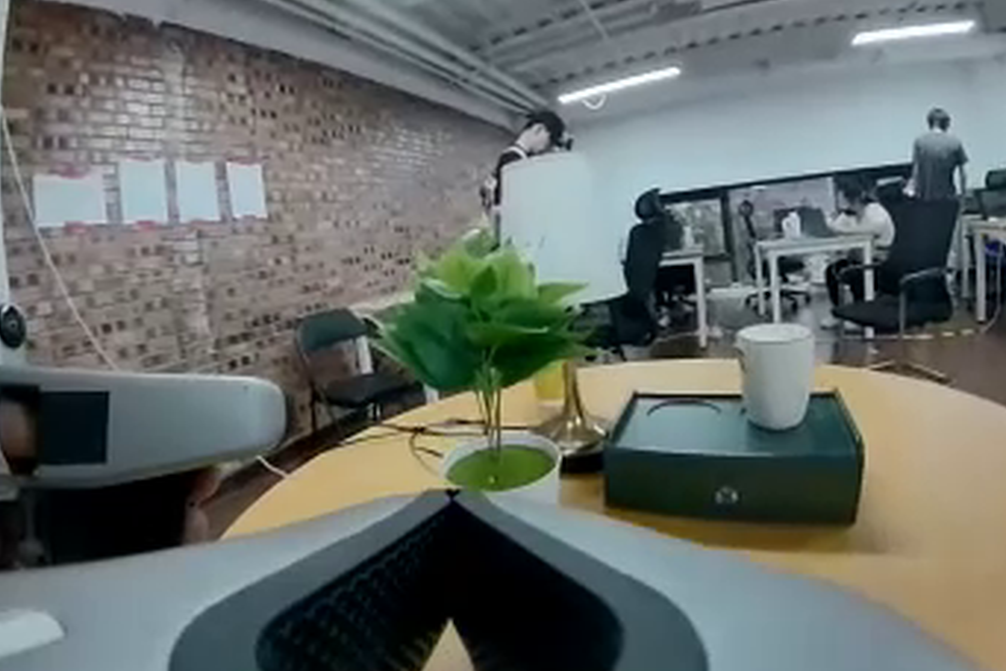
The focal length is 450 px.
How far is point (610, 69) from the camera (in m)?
4.967
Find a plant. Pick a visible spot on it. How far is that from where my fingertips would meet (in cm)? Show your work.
Where the fingertips would meet: at (430, 490), depth ≈ 10.7 cm
Plant: at (486, 319), depth ≈ 34.0 cm
Forward = object depth - fingertip depth = 34.0 - 10.7 = 23.3 cm
Right of the fingertips ≈ 2.9 cm
Down from the fingertips ≈ -2.2 cm
Straight-line distance = √(forward² + right² + down²) = √(23.3² + 2.9² + (-2.2)²) = 23.6 cm
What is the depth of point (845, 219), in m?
2.836
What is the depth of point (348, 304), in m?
2.941
